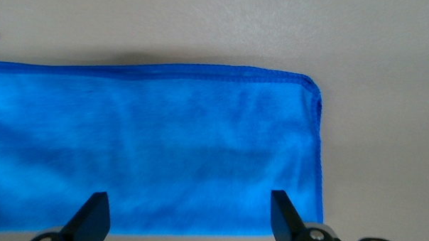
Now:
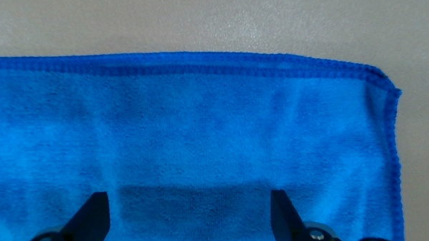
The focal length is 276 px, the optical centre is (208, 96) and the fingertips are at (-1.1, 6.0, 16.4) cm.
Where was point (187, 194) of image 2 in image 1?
[181, 158]
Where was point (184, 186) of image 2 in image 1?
[179, 153]
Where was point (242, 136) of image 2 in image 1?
[218, 120]
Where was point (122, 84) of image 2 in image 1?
[138, 86]
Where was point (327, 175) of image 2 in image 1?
[274, 147]
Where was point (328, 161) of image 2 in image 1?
[275, 137]
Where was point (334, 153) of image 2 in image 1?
[279, 132]
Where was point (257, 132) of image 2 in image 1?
[228, 118]
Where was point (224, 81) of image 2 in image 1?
[206, 84]
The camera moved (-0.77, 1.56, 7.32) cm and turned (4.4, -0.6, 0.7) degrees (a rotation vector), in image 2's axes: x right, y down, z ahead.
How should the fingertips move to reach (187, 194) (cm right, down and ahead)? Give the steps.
Same point in image 1: (181, 158)
Lens distortion: small
With the camera's turn undone = (181, 158) rotated by (-4.4, 0.6, -0.7) degrees = (184, 181)
Parallax in y = 181 - 194 = -13 px
Pixels from centre = 181 - 96 = 85 px
Depth = (focal length * move down - pixels from centre * move ahead) / parallax = (276 * 1.56 - 85 * 7.32) / (-13) = (430.56 - 622.2) / (-13) = -191.64 / (-13) = 14.7 cm
Right of the camera = (x - centre x) * depth / focal length = (187 - 208) * 14.7 / 276 = -1.1 cm
Down from the camera = (y - centre y) * depth / focal length = (194 - 96) * 14.7 / 276 = 5.2 cm
From the fingertips = (right, down, depth) - fingertips = (-1.1, 5.2, 14.7) - (-1.1, 6.0, 16.4) = (0.0, -0.8, -1.7) cm
Is that point where the fingertips would close? yes
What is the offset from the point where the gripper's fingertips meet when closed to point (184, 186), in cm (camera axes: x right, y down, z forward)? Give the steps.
Same point in image 1: (179, 153)
Lens distortion: small
With the camera's turn undone = (179, 153) rotated by (-4.4, 0.6, -0.7) degrees = (182, 176)
Parallax in y = 176 - 186 = -10 px
Pixels from centre = 176 - 96 = 80 px
Depth = (focal length * move down - pixels from centre * move ahead) / parallax = (276 * 1.56 - 80 * 7.32) / (-10) = (430.56 - 585.6) / (-10) = -155.04 / (-10) = 15.5 cm
Right of the camera = (x - centre x) * depth / focal length = (184 - 208) * 15.5 / 276 = -1.3 cm
Down from the camera = (y - centre y) * depth / focal length = (186 - 96) * 15.5 / 276 = 5.1 cm
From the fingertips = (right, down, depth) - fingertips = (-1.3, 5.1, 15.5) - (-1.1, 6.0, 16.4) = (-0.2, -0.9, -0.9) cm
Is that point where the fingertips would close? yes
